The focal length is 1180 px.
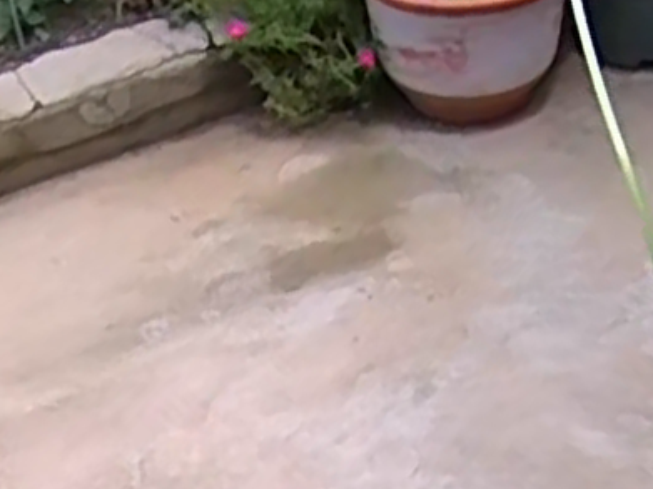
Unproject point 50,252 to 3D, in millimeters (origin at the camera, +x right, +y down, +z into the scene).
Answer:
(-362, 10, 1591)

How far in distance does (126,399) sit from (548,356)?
48.9 centimetres

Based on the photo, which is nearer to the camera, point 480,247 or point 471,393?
point 471,393

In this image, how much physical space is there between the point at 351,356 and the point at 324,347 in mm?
37

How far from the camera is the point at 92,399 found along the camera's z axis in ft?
4.60

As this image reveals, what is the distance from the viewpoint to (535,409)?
1321 millimetres

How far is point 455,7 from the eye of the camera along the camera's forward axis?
61.78 inches

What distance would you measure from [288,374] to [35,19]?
733 mm

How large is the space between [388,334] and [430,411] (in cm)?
12.6

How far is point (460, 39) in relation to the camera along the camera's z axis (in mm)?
1610

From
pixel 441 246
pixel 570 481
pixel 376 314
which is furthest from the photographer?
pixel 441 246

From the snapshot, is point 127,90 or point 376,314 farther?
point 127,90

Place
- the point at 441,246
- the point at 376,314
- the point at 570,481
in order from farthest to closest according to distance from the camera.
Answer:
the point at 441,246
the point at 376,314
the point at 570,481

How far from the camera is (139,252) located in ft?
5.18

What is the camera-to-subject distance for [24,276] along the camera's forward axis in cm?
156.3

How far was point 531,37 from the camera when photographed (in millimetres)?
1603

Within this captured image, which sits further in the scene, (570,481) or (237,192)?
(237,192)

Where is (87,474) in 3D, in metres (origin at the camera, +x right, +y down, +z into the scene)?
(-0.257, 0.248, 1.315)

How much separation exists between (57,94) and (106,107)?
2.72 inches

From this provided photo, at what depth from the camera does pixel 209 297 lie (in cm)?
152.2

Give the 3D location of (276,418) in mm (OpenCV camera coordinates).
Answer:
(-55, 194, 1346)

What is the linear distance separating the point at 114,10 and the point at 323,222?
514 millimetres

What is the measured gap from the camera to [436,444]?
1.30 m
